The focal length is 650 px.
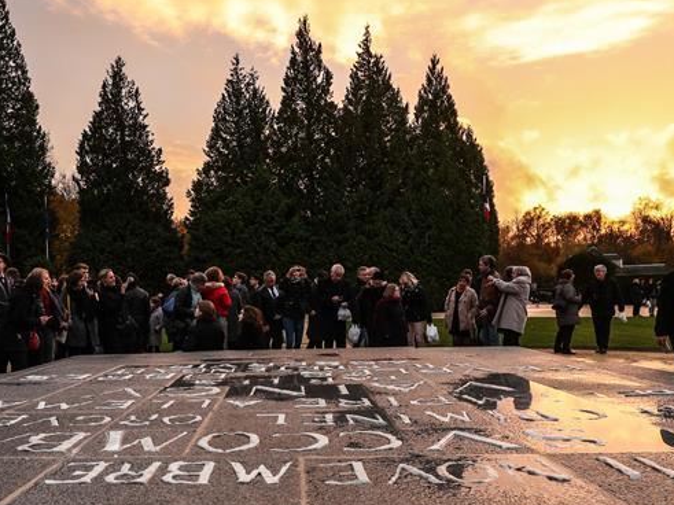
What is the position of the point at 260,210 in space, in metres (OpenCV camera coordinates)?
(-4.19, -2.20, 34.89)

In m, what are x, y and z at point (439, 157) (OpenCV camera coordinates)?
(6.17, -5.73, 41.24)

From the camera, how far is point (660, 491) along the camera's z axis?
127 inches

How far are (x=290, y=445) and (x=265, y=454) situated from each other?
0.29 m

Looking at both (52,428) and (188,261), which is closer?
(52,428)

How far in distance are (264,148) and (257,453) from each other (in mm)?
35765

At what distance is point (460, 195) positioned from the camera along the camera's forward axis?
40.1 m

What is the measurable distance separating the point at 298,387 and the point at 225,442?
238cm

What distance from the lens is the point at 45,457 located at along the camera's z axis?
3760mm

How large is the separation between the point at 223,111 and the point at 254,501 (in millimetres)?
39631

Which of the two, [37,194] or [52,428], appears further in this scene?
[37,194]

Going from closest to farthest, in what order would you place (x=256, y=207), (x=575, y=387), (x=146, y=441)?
(x=146, y=441), (x=575, y=387), (x=256, y=207)

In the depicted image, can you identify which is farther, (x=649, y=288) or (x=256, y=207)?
(x=649, y=288)

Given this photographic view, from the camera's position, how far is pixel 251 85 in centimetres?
4173

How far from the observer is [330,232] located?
36879 mm

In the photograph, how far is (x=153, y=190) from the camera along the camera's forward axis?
38992 mm

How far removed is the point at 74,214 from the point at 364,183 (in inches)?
1255

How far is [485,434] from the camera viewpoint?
4510 mm

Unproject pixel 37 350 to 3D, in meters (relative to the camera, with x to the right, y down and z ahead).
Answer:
(-4.21, 1.37, 8.71)

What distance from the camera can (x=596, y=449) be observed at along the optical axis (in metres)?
4.08

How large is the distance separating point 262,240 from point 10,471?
31.5 m

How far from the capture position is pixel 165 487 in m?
3.17

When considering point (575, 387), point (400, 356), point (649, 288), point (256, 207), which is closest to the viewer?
point (575, 387)
